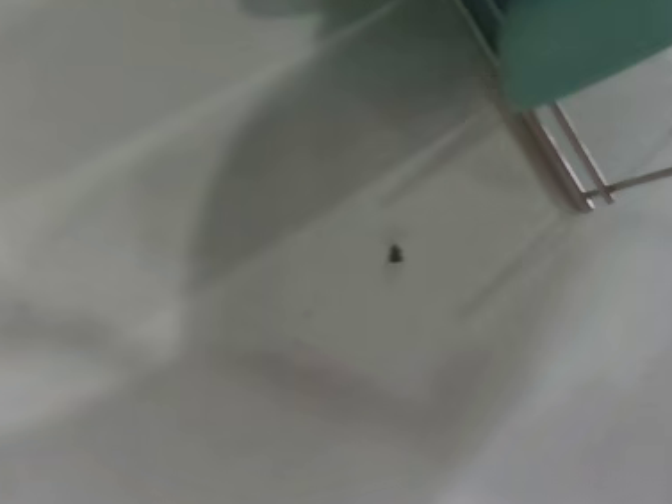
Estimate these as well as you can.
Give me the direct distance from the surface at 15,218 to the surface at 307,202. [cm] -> ~6.7 centimeters.
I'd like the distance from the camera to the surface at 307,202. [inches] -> ~10.4 inches.
